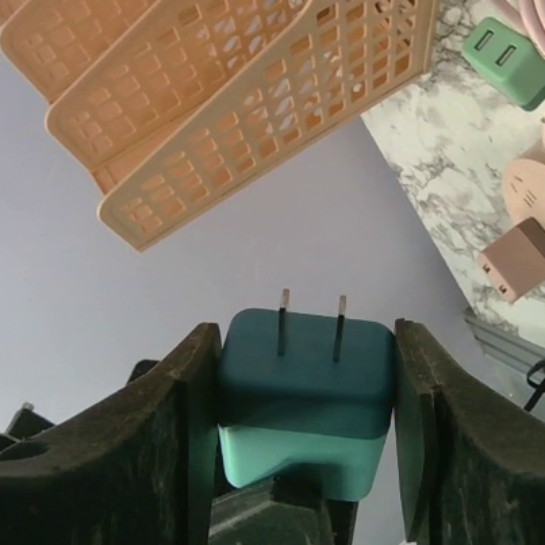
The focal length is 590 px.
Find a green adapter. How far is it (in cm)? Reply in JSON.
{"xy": [501, 53], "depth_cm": 31.6}
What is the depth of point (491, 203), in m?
0.526
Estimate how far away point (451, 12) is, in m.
0.399
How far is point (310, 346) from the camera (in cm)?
13.5
